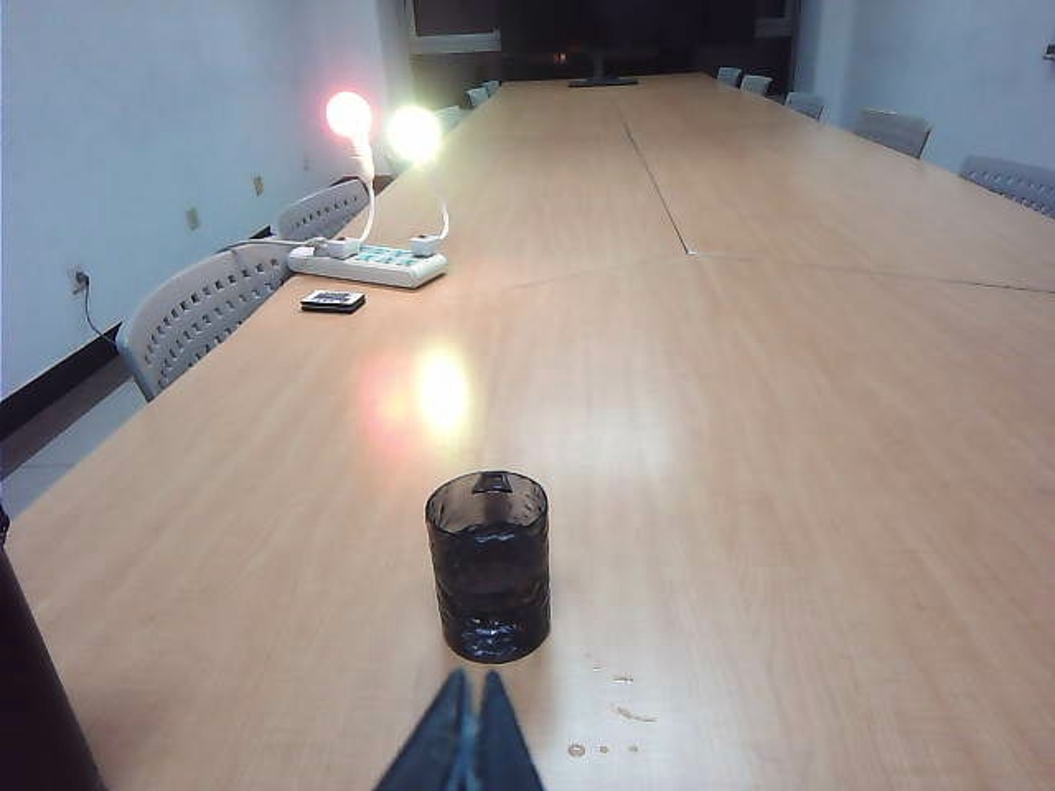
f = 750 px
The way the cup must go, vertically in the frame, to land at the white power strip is up.
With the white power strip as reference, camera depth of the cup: closer.
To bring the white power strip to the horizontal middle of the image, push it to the right.
